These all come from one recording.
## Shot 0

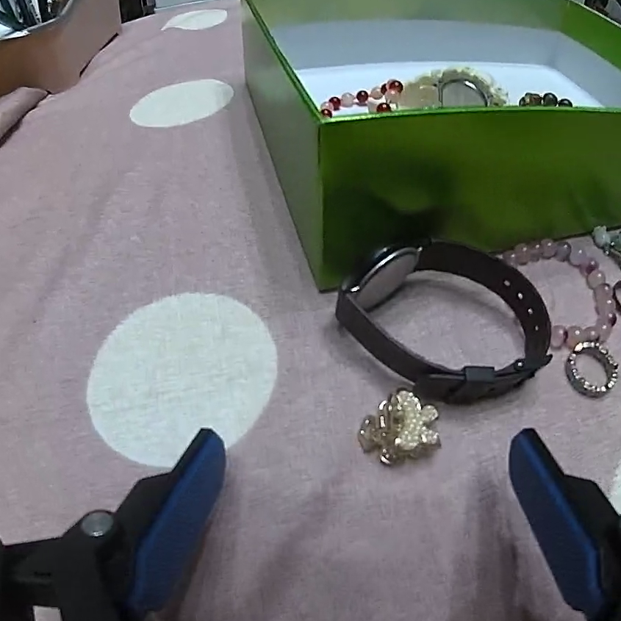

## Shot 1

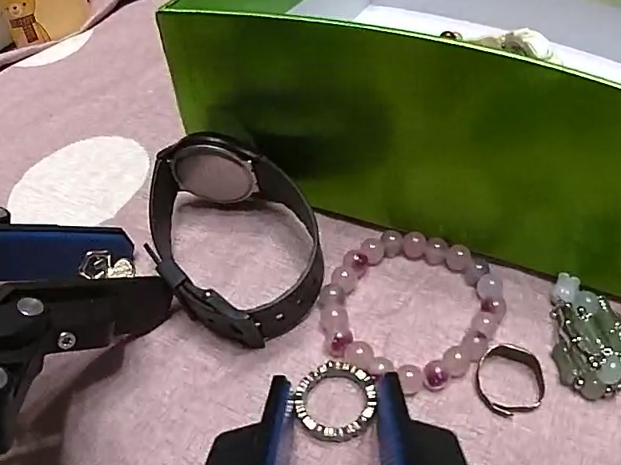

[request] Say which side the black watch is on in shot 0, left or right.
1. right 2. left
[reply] 1. right
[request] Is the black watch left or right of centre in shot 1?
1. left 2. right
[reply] 1. left
